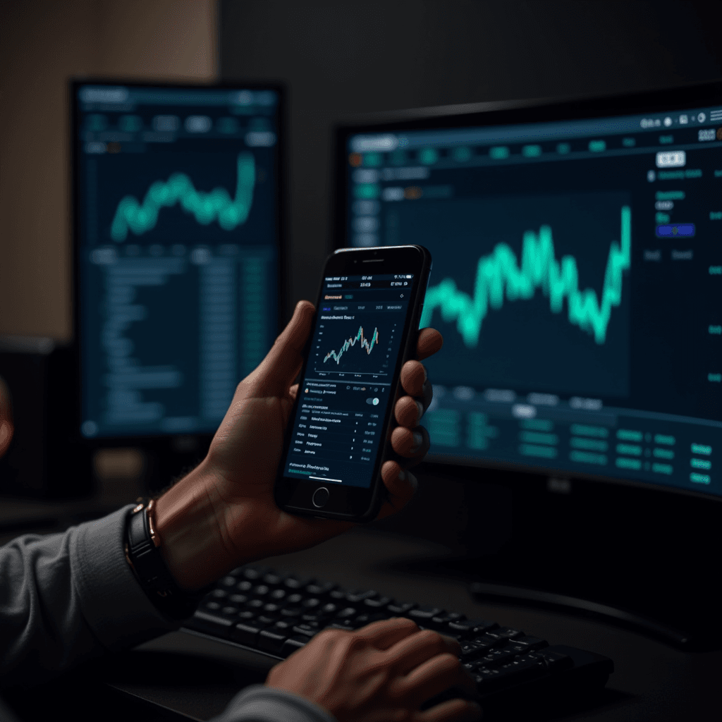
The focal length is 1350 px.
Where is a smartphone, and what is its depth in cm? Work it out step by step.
Location: (352, 382)
Opposite edges: (318, 516), (387, 247)
Span in the image = √((387 - 318)² + (516 - 247)²) = 278 px
True span ≈ 14.2 cm
Distance = focal length · true span / span in the image = 1350 · 14.2 / 278 = 69.0 cm
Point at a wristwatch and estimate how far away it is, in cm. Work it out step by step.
Location: (156, 567)
Opposite edges: (130, 512), (184, 619)
Span in the image = √((184 - 130)² + (619 - 512)²) = 120 px
True span ≈ 6.1 cm
Distance = focal length · true span / span in the image = 1350 · 6.1 / 120 = 68.6 cm
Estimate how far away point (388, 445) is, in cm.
66.3
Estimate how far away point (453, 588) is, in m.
0.80
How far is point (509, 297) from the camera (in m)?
0.79
